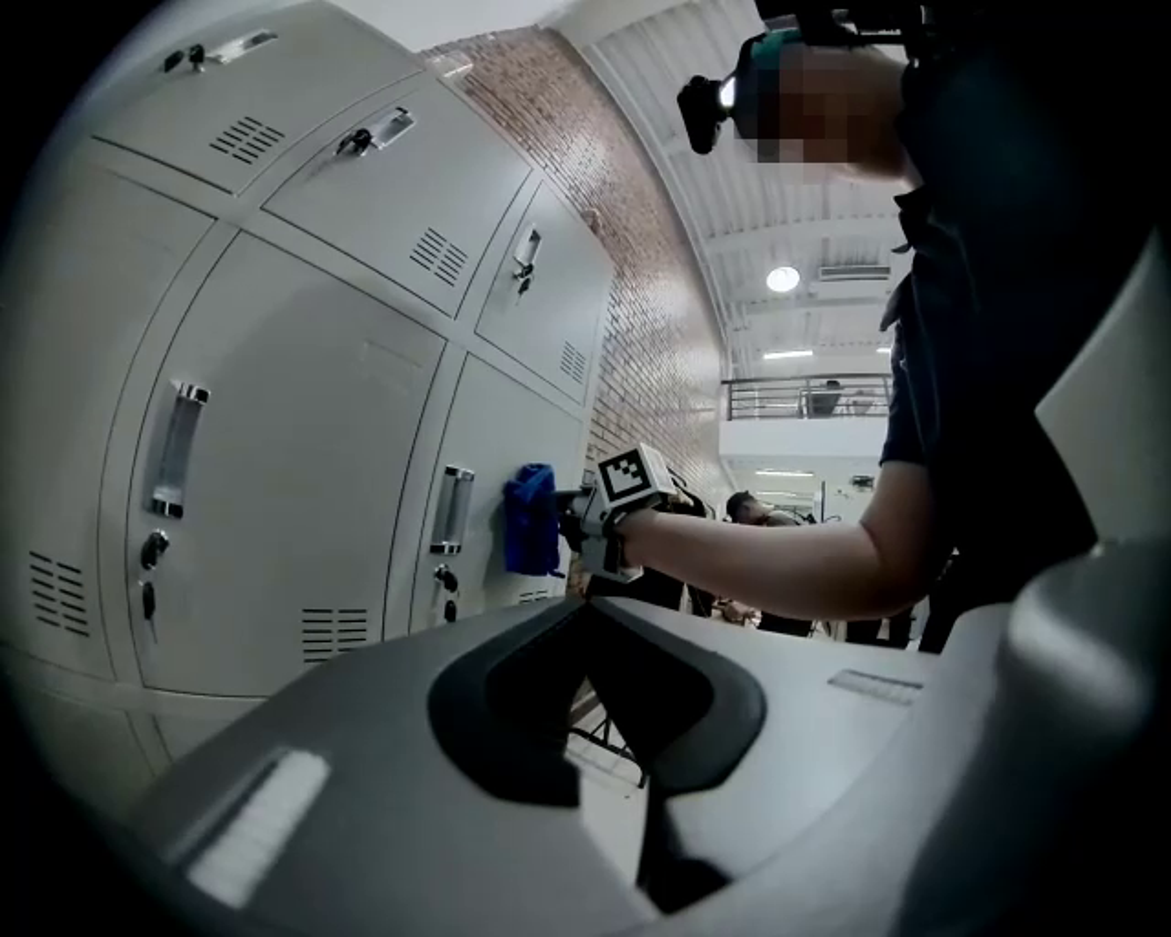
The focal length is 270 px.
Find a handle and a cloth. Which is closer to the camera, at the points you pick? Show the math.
Handle: pixel (451, 511), depth: about 31.3 cm
Cloth: pixel (531, 518), depth: about 38.5 cm
Comparison: 31.3 < 38.5
Closer to the camera: handle
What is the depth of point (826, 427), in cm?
354.4
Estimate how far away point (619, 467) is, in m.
0.322
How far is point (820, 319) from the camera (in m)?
3.476
